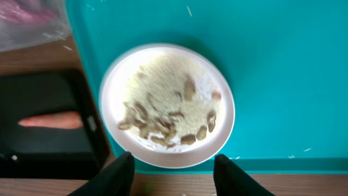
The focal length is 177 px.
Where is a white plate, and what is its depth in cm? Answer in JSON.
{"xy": [106, 103], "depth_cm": 25.2}
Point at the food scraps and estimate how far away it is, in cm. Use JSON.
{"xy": [162, 122], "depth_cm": 24.8}
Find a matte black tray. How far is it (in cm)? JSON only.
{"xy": [49, 93], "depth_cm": 28.8}
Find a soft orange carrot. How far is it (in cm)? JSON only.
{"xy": [52, 120], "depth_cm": 28.6}
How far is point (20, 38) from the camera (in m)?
0.247
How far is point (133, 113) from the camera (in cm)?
25.2
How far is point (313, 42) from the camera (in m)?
0.194
